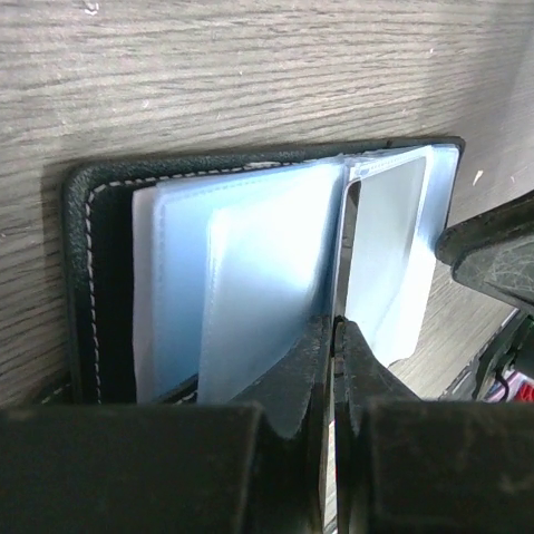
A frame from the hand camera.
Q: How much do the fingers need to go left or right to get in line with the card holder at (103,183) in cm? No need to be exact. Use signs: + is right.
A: -4
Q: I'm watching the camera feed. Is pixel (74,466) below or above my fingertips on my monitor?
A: below
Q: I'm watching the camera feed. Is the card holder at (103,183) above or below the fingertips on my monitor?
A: above
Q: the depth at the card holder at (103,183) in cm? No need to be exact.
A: 8
